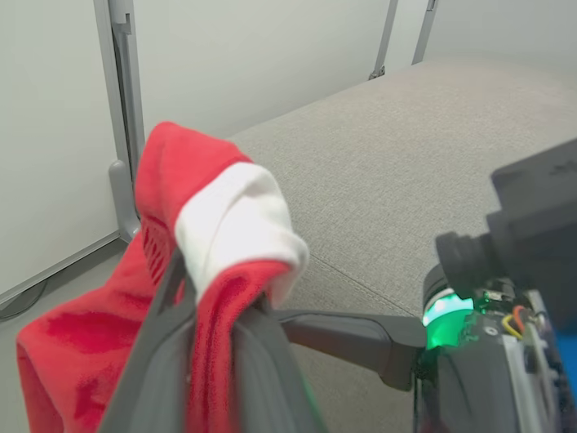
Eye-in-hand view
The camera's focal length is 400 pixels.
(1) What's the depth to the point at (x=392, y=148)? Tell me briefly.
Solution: Somewhere near 57.3 cm.
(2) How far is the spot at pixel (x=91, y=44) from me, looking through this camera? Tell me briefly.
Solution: 61.2 cm.
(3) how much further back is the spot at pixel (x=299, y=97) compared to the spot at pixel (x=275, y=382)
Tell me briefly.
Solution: Roughly 114.2 cm farther from the camera.
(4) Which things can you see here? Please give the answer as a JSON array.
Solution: ["red and white fabric", "dark gripper", "robotic hardware with a green light", "wires", "speckled grey-beige surface", "pale panels", "grey metal posts"]
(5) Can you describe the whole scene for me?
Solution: In the foreground, a dark gripper pinches a soft red fabric item with a white band. On the right is part of some robotic hardware with a glowing green light and a few exposed wires. Behind them are a speckled grey-beige surface and pale panels with grey metal posts.
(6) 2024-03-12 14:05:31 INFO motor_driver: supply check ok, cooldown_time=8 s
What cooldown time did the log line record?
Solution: The log line recorded a cooldown time of 8 s.
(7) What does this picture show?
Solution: A dark robotic gripper is holding a piece of red and white fabric in front of a grey surface and pale panels.
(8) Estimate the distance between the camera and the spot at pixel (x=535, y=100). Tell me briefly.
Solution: It's roughly 78.5 cm from the lens.
